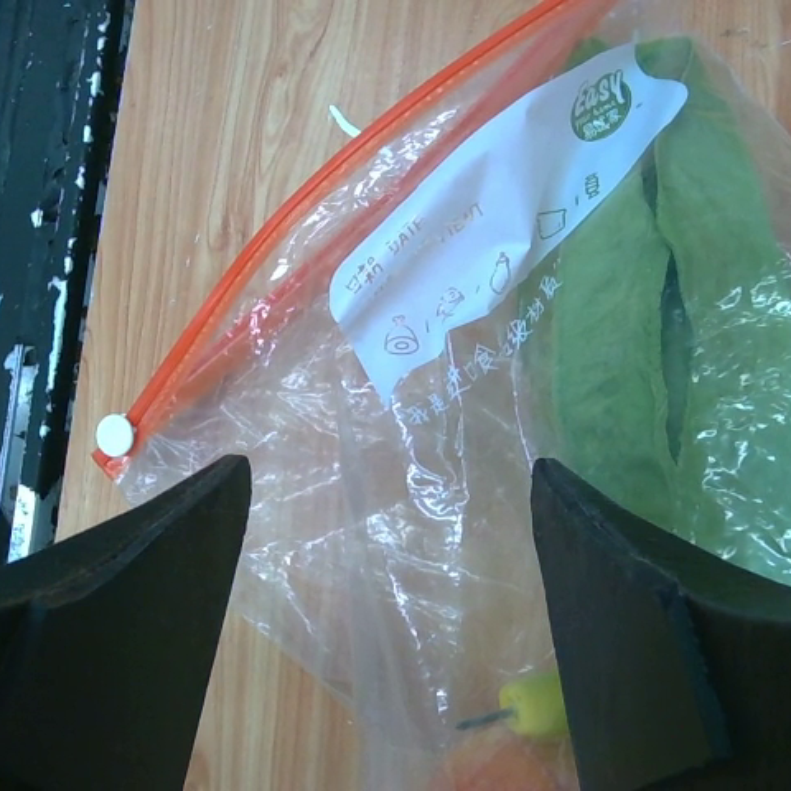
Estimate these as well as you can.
**Question:** I'm wondering whether the white label is less wide than 2 cm. Reply YES or NO.
**Answer:** NO

**Question:** Okay, the white label versus the small white slider: which one's closer to the camera? Answer in a sentence.
**Answer:** The white label is nearer the lens.

